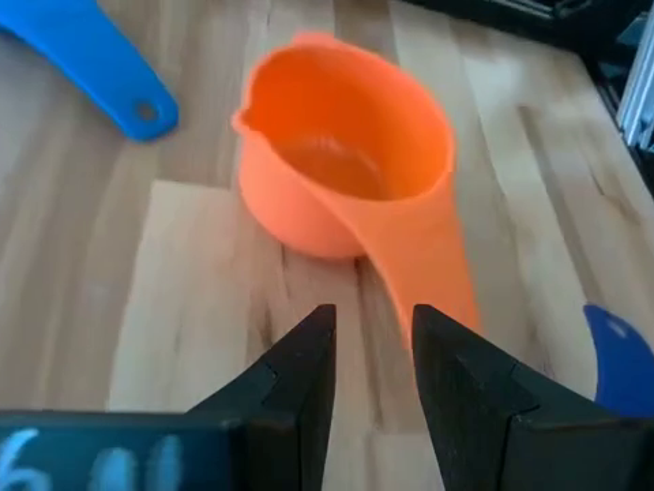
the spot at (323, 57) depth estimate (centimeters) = 18.6
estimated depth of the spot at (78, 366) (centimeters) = 14.9
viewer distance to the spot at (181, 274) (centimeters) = 17.6
